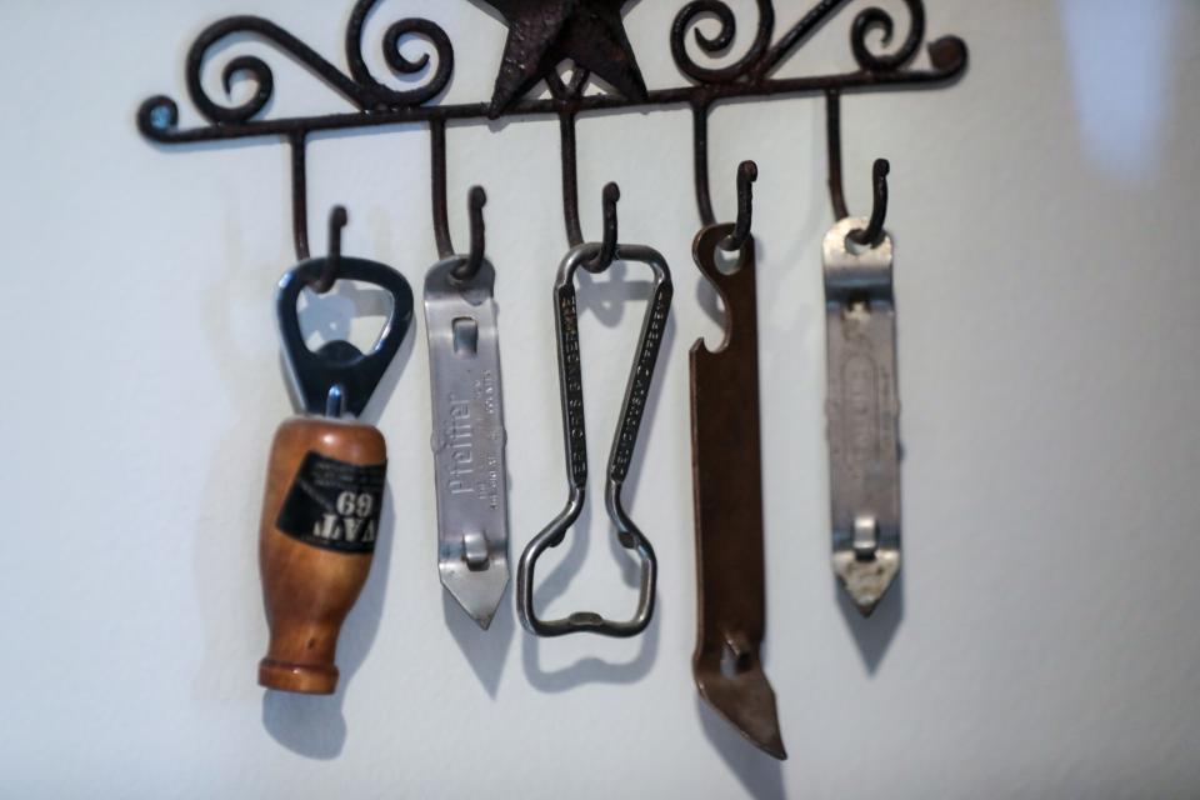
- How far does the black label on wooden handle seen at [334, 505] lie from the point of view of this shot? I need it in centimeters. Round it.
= 52
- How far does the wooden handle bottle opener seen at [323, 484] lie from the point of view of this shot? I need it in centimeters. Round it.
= 52
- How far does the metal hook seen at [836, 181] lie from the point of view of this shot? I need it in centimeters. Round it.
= 55
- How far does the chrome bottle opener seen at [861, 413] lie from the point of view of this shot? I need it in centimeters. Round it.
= 55
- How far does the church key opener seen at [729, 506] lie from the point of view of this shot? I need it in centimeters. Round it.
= 54
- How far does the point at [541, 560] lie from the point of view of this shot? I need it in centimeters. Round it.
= 55
